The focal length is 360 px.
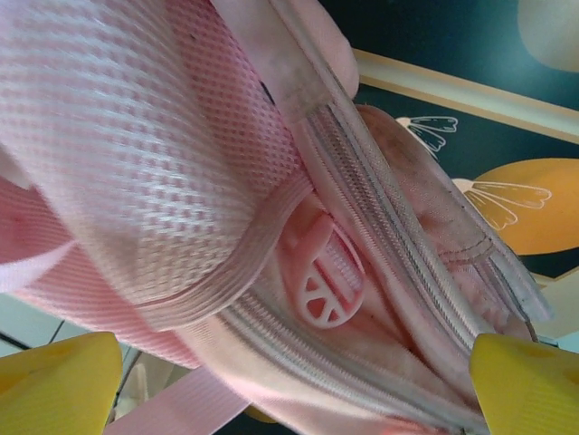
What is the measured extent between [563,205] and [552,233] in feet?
0.257

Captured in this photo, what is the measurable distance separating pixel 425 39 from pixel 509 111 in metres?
0.156

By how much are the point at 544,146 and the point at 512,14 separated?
205 millimetres

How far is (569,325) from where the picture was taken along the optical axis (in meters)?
0.871

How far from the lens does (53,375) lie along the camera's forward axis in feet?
0.228

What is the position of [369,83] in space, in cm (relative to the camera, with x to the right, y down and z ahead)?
(11.0, -18.2, 47.8)

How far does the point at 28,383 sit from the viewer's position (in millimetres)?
68

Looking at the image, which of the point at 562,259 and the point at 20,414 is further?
the point at 562,259

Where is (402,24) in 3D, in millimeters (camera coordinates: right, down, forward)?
(132, -225, 408)

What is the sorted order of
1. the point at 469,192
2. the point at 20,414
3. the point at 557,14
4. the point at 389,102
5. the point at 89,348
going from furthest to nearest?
the point at 469,192 > the point at 389,102 > the point at 557,14 > the point at 89,348 > the point at 20,414

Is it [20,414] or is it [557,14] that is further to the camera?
[557,14]

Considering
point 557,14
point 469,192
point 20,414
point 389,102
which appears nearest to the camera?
point 20,414

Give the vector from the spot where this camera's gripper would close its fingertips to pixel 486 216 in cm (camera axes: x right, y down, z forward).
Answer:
(35.2, -4.0, 53.9)

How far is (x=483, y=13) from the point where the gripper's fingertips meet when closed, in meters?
0.439

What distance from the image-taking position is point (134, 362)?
1.568 feet

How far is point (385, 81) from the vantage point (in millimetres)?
470

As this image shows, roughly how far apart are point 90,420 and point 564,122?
585 mm

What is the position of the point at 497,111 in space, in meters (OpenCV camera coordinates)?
(0.279, -0.143, 0.472)

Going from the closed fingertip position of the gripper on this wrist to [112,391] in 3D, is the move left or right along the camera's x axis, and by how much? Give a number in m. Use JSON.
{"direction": "left", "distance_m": 0.046}

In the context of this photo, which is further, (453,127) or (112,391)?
(453,127)

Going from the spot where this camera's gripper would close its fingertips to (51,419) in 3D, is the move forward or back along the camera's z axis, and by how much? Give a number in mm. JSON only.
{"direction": "back", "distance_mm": 25}

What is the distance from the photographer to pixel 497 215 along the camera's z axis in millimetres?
625

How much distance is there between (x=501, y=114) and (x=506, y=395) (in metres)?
0.495

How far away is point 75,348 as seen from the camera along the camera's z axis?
8.1 centimetres

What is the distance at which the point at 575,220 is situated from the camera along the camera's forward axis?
0.596 m

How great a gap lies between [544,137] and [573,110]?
47 mm

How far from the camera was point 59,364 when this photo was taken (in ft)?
0.239
